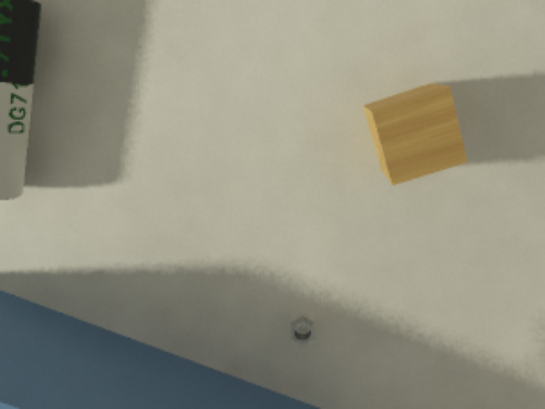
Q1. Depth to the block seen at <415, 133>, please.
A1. About 16.5 centimetres.

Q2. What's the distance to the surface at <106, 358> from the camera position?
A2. About 20.4 centimetres.

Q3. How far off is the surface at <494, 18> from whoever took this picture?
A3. About 17.8 centimetres.

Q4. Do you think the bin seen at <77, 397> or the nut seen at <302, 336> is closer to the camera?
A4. The bin.

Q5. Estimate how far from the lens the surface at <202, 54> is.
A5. About 18.8 centimetres.

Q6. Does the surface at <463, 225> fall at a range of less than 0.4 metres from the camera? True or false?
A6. True.

